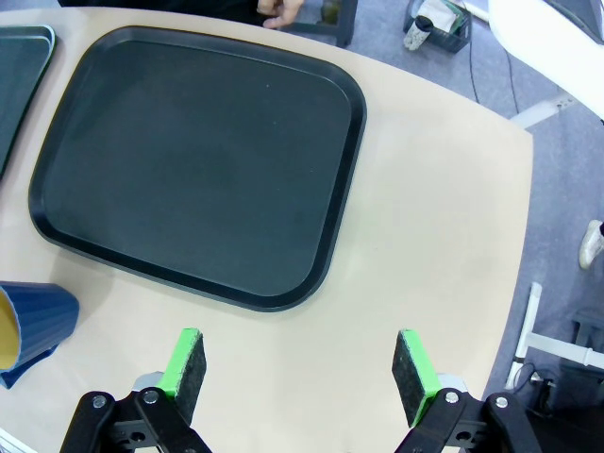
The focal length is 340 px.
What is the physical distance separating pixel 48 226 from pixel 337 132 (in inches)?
13.23

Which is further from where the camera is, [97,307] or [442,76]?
[442,76]

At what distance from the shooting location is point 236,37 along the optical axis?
339mm

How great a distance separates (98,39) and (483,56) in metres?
1.676

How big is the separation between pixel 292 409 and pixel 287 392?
21 mm

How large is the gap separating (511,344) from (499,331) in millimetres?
1236

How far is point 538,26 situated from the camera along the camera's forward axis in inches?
15.61

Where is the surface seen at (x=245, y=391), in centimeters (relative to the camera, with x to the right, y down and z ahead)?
(-5.9, 16.1, 32.4)

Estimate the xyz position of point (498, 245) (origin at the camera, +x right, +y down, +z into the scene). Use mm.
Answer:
(233, 12, 359)

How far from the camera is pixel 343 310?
0.337 metres

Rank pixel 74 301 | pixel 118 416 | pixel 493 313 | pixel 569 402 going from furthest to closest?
pixel 569 402
pixel 493 313
pixel 74 301
pixel 118 416

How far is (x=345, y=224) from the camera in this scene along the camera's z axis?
0.343 meters

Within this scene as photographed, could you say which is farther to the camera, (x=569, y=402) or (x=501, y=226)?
(x=569, y=402)

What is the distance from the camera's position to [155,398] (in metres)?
0.086

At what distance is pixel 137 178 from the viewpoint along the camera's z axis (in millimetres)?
320

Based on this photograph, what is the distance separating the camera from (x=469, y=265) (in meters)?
0.354

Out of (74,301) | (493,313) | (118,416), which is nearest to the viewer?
(118,416)

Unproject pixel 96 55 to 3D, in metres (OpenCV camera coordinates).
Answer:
(-0.250, -0.219, 0.317)

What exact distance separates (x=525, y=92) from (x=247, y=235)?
173.9cm

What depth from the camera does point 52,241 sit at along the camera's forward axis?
0.296 meters

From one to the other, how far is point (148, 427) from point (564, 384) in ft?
6.500

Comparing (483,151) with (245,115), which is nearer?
(245,115)

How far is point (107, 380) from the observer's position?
12.14 inches
